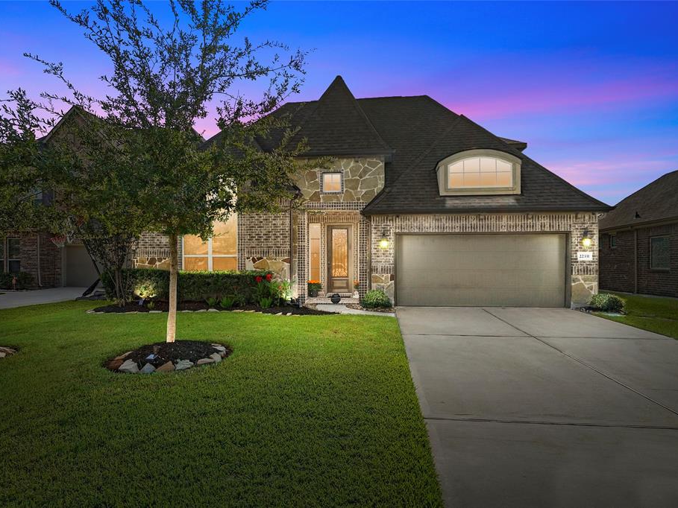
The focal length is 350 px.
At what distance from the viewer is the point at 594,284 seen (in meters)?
10.9

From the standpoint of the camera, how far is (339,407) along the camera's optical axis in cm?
378

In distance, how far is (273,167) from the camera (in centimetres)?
546

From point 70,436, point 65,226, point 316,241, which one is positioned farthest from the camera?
point 316,241

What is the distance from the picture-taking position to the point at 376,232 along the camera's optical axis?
11579 mm

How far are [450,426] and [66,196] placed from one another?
6.03m

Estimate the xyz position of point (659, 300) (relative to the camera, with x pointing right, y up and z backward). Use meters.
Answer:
(12.37, -1.79, -13.45)

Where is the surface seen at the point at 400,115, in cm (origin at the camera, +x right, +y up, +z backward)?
(271, 612, -1548)

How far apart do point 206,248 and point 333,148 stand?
5.60m

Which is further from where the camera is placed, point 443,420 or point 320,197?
point 320,197

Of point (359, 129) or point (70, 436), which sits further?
point (359, 129)

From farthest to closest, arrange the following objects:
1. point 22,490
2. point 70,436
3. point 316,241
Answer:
point 316,241
point 70,436
point 22,490

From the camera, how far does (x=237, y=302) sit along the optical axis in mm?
10596

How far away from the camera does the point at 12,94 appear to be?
15.2 ft

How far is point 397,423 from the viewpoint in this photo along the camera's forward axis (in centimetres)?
346

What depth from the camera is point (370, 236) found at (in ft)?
38.4

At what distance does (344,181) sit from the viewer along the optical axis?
12.3 metres

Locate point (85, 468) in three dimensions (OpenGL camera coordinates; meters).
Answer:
(-1.96, -1.65, -2.71)

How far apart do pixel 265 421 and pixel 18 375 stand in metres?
3.80

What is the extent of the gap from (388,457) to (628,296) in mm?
17001

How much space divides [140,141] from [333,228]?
9.05 meters

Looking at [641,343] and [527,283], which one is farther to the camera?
[527,283]

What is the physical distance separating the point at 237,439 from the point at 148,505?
863mm
